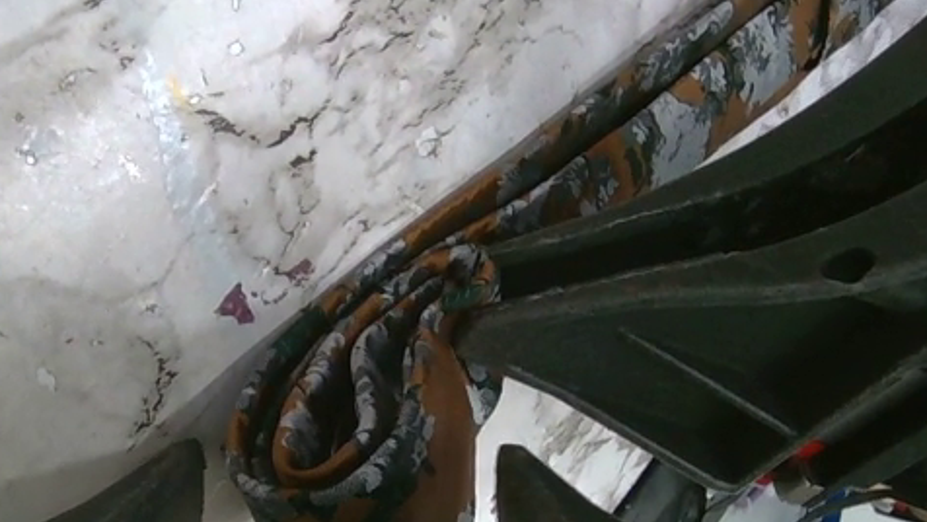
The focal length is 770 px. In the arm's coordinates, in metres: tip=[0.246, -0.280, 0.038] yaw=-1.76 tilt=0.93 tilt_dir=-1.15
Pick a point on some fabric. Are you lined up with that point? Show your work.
Fabric: pixel (361, 413)
Going straight down, the gripper lands at: (347, 460)
Error right in the picture: about -0.003 m
Error up in the picture: about 0.014 m
Picture right, in the arm's axes = (cos(yaw), sin(yaw)) = (cos(-1.76), sin(-1.76)) = (-0.188, -0.982)
Picture up, in the arm's axes = (-sin(yaw), cos(yaw)) = (0.982, -0.188)
Move = error right * picture right + error up * picture up = -0.003 * (-0.188, -0.982) + 0.014 * (0.982, -0.188) = (0.014, 0.000) m
New position = tip + move = (0.246, -0.280) + (0.014, 0.000) = (0.260, -0.280) m
Distance to move = sqrt(0.014^2 + 0.000^2) = 0.014 m
Lined up (within 0.02 m)? 0.014 < 0.02, so yes
